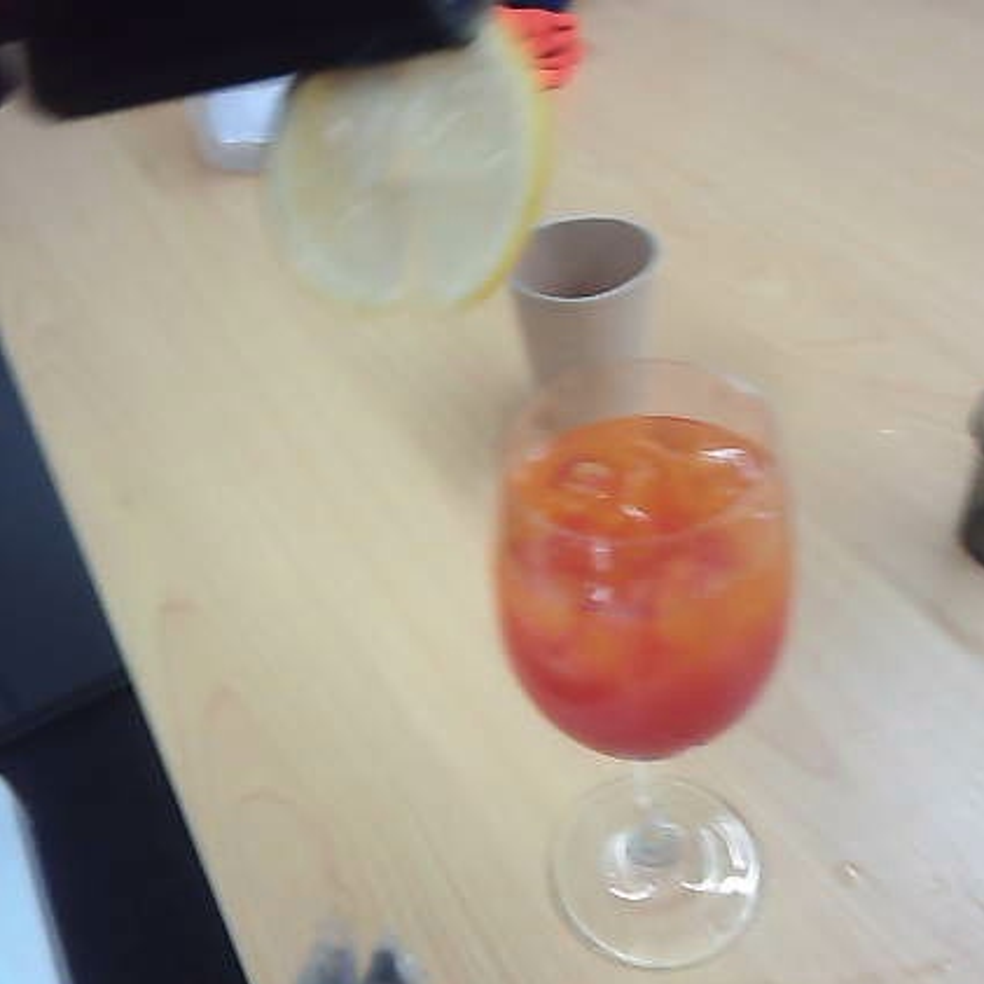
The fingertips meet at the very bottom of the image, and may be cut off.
1. Which direction along the image's vertical axis must the gripper shift to point at the lemon slice?
Up.
2. How far is the lemon slice beyond where the jaws currently end, along the gripper axis in cm? No need to be exact. Say it as you would aloud.
Fifteen centimetres.
